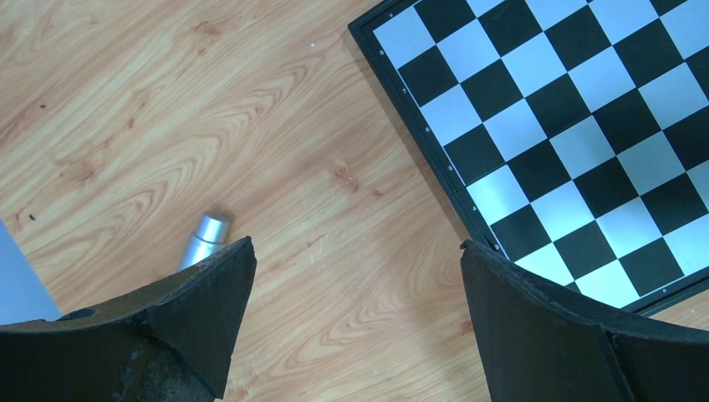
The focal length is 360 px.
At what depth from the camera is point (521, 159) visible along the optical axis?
279mm

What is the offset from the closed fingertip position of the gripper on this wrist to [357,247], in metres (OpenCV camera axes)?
(-0.002, 0.021, 0.173)

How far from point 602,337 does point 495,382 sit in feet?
0.193

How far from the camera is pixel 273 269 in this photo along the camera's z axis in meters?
0.333

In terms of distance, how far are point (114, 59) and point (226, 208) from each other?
0.174 meters

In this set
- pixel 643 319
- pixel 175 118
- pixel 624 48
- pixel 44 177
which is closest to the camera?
pixel 643 319

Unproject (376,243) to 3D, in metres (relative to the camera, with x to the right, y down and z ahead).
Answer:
(0.014, 0.034, 0.320)

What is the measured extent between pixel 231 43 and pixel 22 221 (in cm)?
28.1

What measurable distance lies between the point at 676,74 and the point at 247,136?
1.114 ft

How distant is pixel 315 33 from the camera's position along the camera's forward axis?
0.311 metres

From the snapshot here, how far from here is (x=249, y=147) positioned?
1.072ft

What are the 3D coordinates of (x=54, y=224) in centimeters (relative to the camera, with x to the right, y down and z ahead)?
(-30.6, 2.0, 35.8)

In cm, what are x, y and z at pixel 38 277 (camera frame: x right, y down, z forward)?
(-33.0, 7.5, 36.6)

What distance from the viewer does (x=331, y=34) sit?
309 mm

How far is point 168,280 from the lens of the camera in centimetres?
9.7

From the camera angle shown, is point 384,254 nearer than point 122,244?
Yes

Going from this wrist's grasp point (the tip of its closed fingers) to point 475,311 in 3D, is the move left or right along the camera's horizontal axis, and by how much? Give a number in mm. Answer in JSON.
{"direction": "right", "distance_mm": 43}

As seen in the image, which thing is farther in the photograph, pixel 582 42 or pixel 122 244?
pixel 122 244

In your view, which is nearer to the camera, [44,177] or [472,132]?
[472,132]

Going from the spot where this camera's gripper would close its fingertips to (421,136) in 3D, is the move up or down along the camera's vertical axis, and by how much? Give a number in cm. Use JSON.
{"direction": "up", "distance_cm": 7.1}

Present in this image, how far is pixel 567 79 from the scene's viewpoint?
0.270 metres

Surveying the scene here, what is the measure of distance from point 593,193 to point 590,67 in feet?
0.310

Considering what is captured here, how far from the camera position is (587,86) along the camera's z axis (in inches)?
10.56

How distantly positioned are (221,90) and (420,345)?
29.1 cm

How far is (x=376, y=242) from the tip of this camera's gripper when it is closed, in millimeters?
172

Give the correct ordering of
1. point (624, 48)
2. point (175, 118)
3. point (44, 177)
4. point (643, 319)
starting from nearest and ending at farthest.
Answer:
point (643, 319)
point (624, 48)
point (175, 118)
point (44, 177)

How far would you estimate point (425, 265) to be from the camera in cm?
31.6
